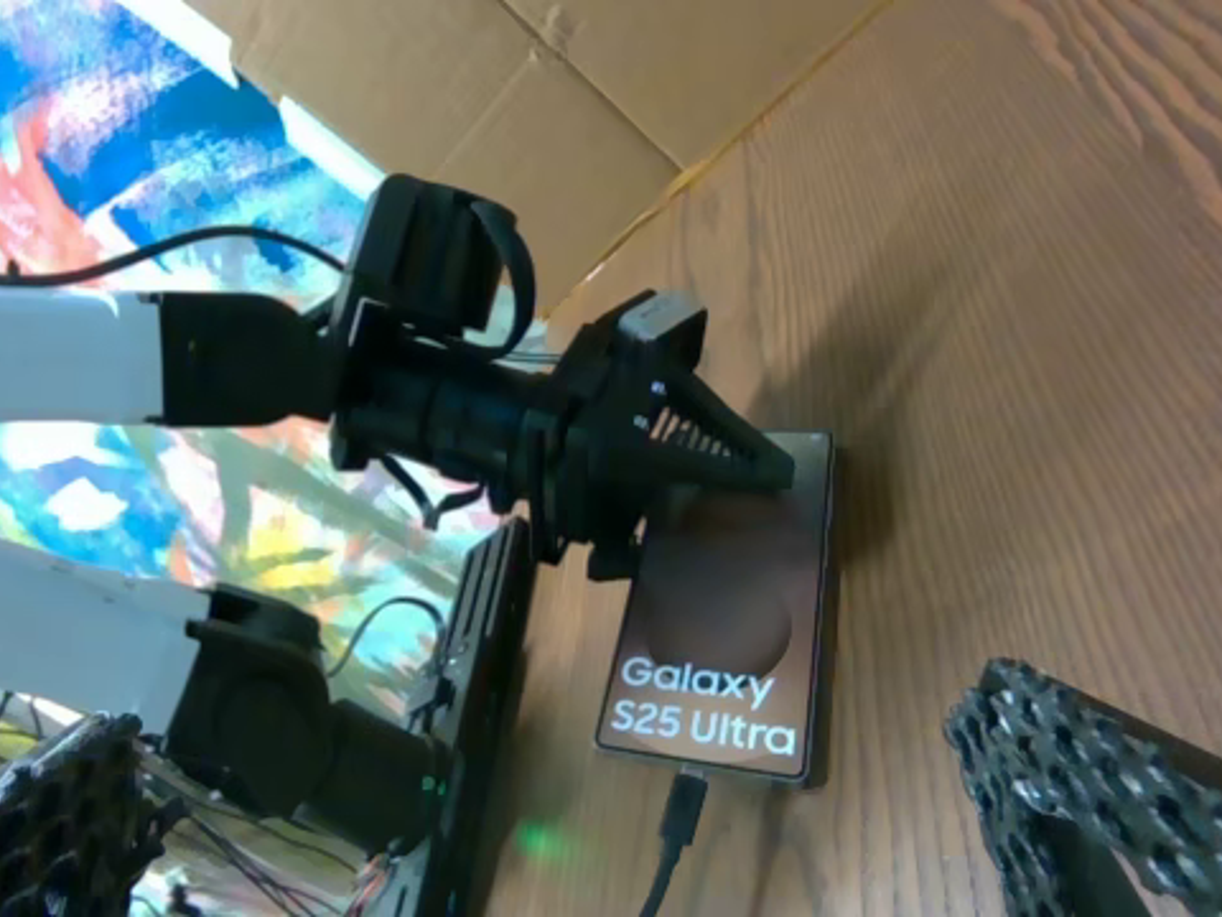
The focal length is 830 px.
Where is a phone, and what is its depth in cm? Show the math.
Position in the image: (716, 686)
Edges: (630, 598), (828, 609)
Size in pixels = sqrt((828 - 630)**2 + (609 - 598)**2) = 198 px
Actual size ~ 8.1 cm
Distance = focal length * actual size / size in pixels = 830 * 8.1 / 198 = 34.0 cm
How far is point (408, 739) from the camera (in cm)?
42.4
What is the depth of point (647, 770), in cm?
35.2
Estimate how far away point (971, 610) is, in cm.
27.1
